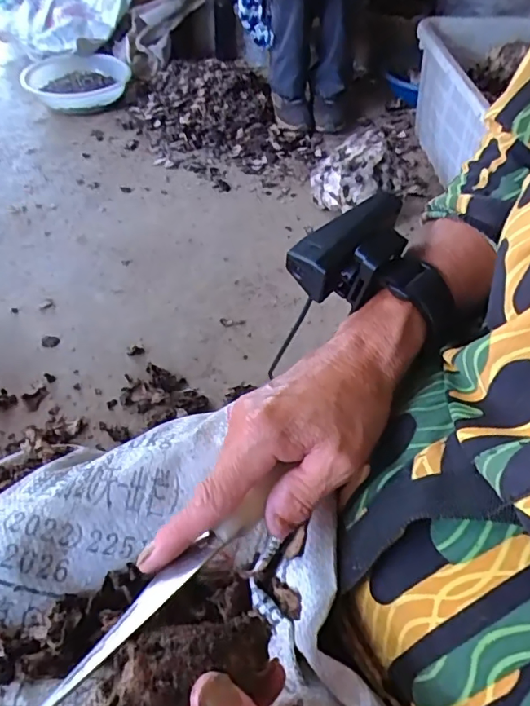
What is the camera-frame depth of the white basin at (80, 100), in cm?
166.6
